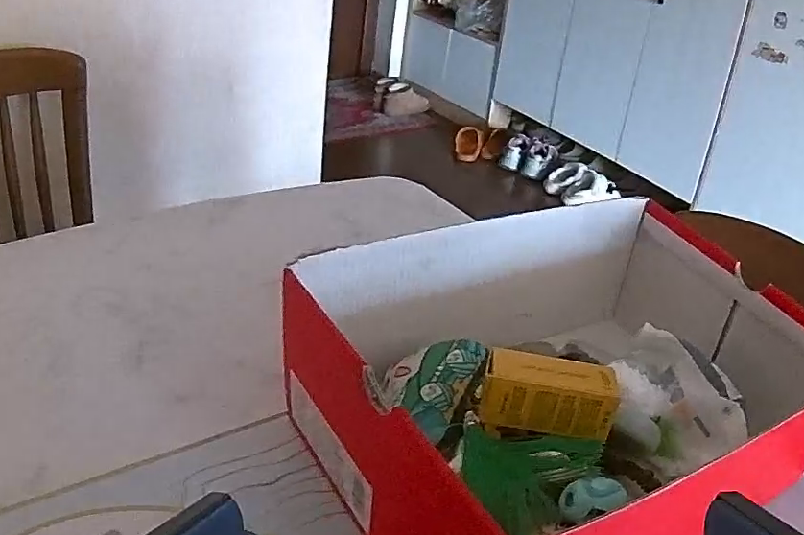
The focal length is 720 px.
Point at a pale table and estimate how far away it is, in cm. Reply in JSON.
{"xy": [4, 360], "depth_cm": 42.0}
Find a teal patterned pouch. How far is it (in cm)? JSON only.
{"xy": [440, 370], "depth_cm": 41.2}
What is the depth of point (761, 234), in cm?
70.7
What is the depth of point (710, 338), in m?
0.493
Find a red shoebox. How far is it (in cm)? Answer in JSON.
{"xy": [388, 456], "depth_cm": 31.5}
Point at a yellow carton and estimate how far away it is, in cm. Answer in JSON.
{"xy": [548, 394], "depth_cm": 37.0}
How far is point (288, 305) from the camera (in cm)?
37.9
